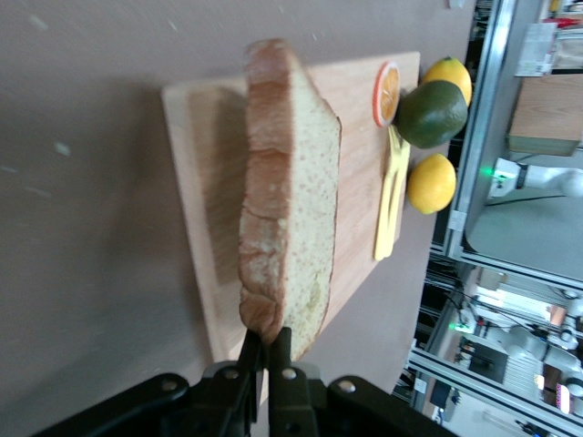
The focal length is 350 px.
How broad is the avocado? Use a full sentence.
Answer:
The physical width of the avocado comes out to 6.7 centimetres.
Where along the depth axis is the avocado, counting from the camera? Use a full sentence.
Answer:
The avocado lies at roughly 33.0 centimetres from the camera.
